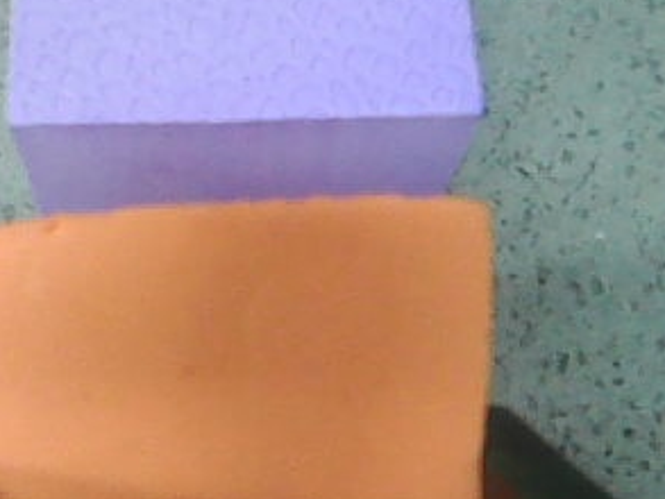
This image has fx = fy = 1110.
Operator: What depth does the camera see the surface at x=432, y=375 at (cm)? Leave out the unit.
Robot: 10.7
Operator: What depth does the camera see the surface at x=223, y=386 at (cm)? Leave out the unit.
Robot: 10.3
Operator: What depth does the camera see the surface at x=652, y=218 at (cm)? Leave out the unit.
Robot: 20.5
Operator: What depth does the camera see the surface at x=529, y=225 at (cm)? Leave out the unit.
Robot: 20.2
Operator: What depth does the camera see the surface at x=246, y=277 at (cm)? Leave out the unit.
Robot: 10.3
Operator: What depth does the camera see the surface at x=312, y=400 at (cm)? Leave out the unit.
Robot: 10.5
